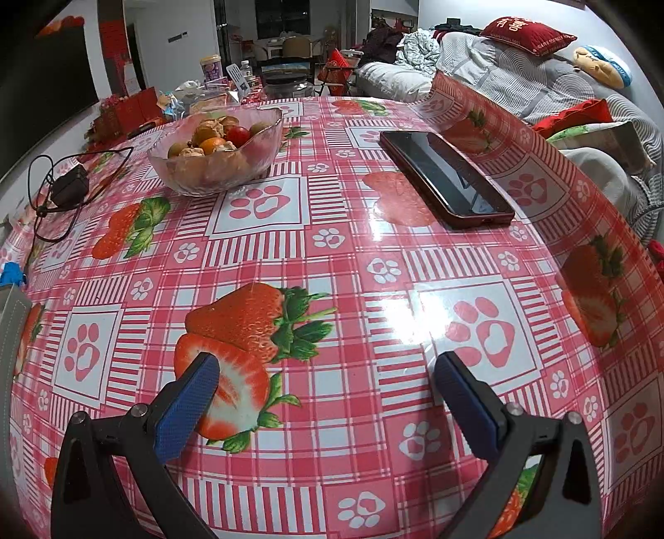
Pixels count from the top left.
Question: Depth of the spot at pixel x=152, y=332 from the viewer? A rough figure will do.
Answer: 5 inches.

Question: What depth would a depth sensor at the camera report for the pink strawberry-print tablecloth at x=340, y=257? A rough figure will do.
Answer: 6 inches.

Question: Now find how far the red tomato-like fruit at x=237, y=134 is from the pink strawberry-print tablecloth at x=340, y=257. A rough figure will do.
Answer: 6 inches.

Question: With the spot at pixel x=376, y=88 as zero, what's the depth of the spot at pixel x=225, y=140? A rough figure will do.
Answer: -44 inches.

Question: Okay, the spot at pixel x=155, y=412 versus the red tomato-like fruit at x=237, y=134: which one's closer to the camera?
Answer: The spot at pixel x=155, y=412.

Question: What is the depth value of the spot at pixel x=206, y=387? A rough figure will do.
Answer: 4 inches.

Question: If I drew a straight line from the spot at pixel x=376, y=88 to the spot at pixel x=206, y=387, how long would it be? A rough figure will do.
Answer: 72 inches.

